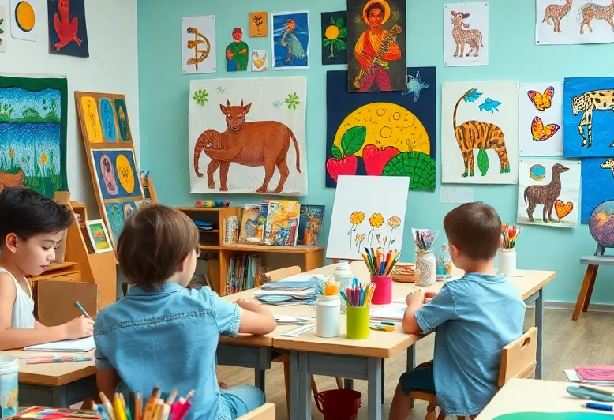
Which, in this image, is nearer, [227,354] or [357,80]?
[227,354]

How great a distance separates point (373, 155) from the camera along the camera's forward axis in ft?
22.7

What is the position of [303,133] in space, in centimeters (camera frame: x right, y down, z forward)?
(-3, -63, 714)

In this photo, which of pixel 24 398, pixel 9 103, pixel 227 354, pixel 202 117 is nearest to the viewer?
pixel 24 398

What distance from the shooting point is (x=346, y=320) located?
290 cm

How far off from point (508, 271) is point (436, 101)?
9.85 feet

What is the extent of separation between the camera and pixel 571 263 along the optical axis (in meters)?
6.47

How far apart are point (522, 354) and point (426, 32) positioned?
14.1 feet

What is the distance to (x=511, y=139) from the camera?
653 centimetres

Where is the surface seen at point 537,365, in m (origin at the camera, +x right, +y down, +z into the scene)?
(1.12, 0.76, 4.24)

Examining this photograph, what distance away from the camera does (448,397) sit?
2883 millimetres

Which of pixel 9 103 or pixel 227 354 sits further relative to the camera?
pixel 9 103

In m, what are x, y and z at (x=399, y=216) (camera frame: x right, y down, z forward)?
(0.70, 0.05, 6.59)

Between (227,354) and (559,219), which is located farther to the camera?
(559,219)

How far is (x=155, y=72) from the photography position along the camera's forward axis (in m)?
7.73

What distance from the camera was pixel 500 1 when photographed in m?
6.51

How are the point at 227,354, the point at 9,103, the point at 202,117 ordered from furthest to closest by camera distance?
1. the point at 202,117
2. the point at 9,103
3. the point at 227,354

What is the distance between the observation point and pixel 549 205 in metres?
6.47

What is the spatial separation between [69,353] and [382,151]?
463 centimetres

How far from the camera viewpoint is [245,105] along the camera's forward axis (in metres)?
7.31

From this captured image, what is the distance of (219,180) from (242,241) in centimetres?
65

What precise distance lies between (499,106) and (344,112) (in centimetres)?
124

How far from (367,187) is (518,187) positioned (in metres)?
1.15
